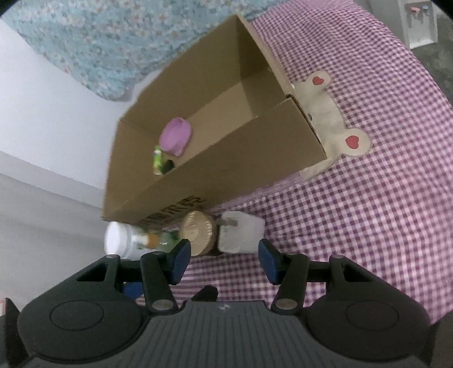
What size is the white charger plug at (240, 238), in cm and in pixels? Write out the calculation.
Actual span ≈ 4.0 cm
Edges: (240, 253), (242, 212)
Span in pixels = √((242 - 240)² + (253 - 212)²) = 41 px
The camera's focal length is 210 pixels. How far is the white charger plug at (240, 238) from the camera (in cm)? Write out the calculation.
Distance = focal length · actual span / span in pixels = 210 · 4.0 / 41 = 20.5 cm
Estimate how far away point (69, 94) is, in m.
0.756
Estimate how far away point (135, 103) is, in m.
0.341
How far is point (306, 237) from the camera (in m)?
0.200
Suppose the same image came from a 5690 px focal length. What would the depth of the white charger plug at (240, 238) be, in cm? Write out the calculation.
Distance = focal length · actual span / span in pixels = 5690 · 4.0 / 41 = 555.1 cm
